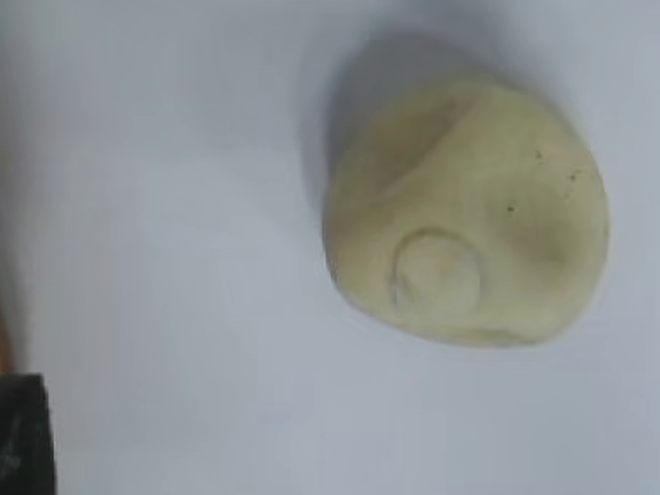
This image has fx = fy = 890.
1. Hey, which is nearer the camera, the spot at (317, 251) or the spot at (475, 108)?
The spot at (475, 108)
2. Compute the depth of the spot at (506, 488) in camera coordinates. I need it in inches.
8.9 inches
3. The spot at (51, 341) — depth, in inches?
9.6 inches
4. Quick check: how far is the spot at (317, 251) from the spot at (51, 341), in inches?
3.1 inches
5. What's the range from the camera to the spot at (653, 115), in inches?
7.6 inches
